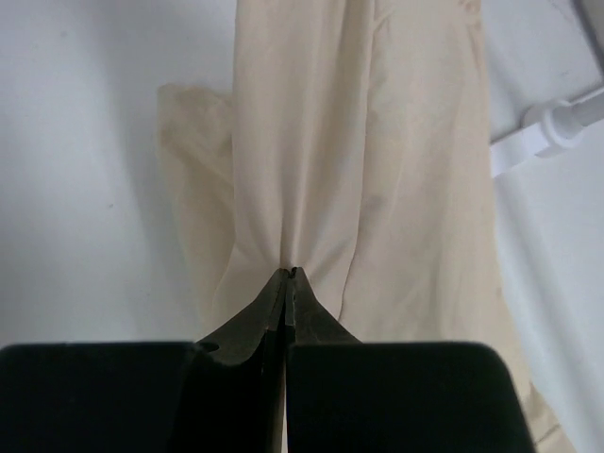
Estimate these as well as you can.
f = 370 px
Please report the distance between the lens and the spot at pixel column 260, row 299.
10.8 cm
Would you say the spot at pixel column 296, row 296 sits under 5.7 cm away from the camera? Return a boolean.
false
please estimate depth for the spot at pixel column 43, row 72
28.0 cm
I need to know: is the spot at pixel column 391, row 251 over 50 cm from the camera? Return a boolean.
false
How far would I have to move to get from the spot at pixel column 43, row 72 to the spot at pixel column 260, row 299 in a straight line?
28.9 cm
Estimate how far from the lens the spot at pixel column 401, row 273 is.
28.0 cm
